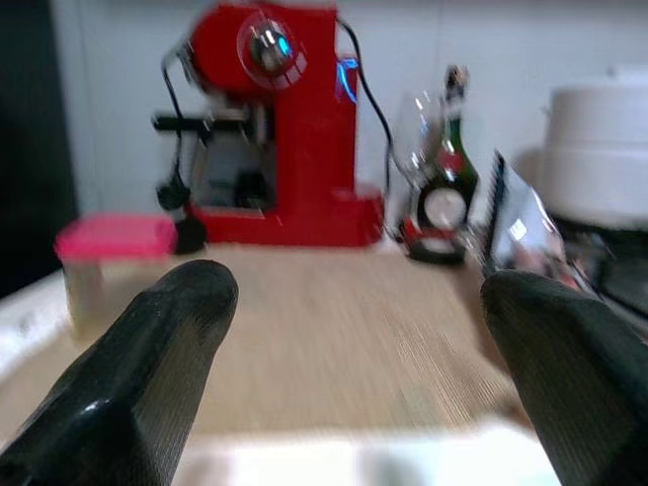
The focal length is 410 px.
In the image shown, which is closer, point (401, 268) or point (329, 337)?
point (329, 337)

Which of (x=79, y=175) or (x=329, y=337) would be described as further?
(x=79, y=175)

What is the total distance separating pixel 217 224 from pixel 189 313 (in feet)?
1.463

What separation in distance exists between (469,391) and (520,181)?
20.2cm

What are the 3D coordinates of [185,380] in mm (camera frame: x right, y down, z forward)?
(-26, 25, 74)

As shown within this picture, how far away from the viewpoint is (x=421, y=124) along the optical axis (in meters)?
0.578

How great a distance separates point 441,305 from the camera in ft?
1.175

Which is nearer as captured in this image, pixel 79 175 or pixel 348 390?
pixel 348 390

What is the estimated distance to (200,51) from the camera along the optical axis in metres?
0.461

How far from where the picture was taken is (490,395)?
23.3 cm

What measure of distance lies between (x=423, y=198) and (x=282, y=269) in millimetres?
262

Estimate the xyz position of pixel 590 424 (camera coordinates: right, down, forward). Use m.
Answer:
(0.041, 0.029, 0.065)

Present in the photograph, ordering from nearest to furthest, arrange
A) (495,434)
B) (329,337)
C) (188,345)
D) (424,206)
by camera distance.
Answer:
1. (188,345)
2. (495,434)
3. (329,337)
4. (424,206)

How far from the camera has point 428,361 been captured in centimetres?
26.7

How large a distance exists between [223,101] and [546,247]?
1.284 ft

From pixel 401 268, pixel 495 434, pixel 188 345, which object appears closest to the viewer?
pixel 188 345

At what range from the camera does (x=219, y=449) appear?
0.634 ft

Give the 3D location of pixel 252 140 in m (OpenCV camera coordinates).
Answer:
(-0.102, -0.136, 0.553)

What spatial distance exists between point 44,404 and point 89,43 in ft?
2.355

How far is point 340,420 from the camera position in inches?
8.43

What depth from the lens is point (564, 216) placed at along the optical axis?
54.8cm

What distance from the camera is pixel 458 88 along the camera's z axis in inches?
23.21

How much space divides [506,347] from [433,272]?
1.185 ft
